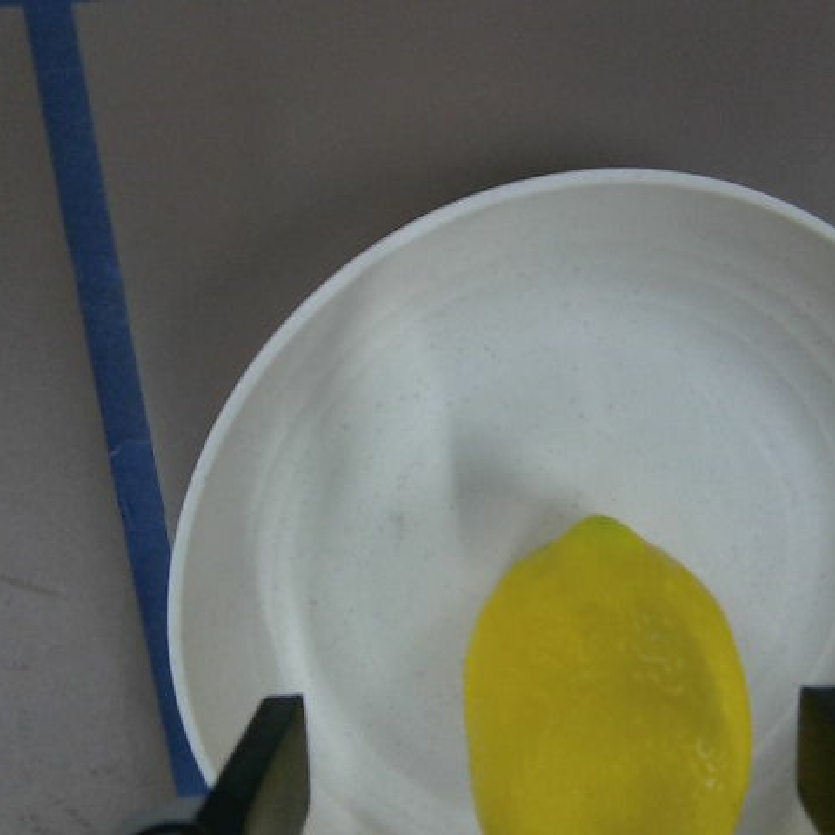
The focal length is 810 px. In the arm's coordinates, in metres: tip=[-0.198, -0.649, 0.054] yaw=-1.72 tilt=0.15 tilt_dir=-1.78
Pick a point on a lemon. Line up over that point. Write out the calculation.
Lemon: at (609, 705)
Going straight down, the gripper lands at: (546, 708)
Offset right in the picture ≈ 0.009 m
Offset up in the picture ≈ 0.004 m
Picture right, in the arm's axes = (cos(yaw), sin(yaw)) = (cos(-1.72), sin(-1.72)) = (-0.149, -0.989)
Picture up, in the arm's axes = (-sin(yaw), cos(yaw)) = (0.989, -0.149)
Move = offset right * picture right + offset up * picture up = 0.009 * (-0.149, -0.989) + 0.004 * (0.989, -0.149) = (0.003, -0.009) m
New position = tip + move = (-0.198, -0.649) + (0.003, -0.009) = (-0.195, -0.658) m
Length of the move = sqrt(0.003^2 + (-0.009)^2) = 0.009 m
Lined up to begin with (within 0.02 m)? 0.009 < 0.02, so yes
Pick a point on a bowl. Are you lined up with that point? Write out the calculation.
Bowl: at (663, 352)
Going straight down, the gripper lands at: (546, 708)
Offset right in the picture ≈ 0.039 m
Offset up in the picture ≈ 0.068 m
Picture right, in the arm's axes = (cos(yaw), sin(yaw)) = (cos(-1.72), sin(-1.72)) = (-0.149, -0.989)
Picture up, in the arm's axes = (-sin(yaw), cos(yaw)) = (0.989, -0.149)
Move = offset right * picture right + offset up * picture up = 0.039 * (-0.149, -0.989) + 0.068 * (0.989, -0.149) = (0.061, -0.049) m
New position = tip + move = (-0.198, -0.649) + (0.061, -0.049) = (-0.137, -0.698) m
Length of the move = sqrt(0.061^2 + (-0.049)^2) = 0.078 m
Lined up (within 0.02 m)? 0.078 >= 0.02, so no
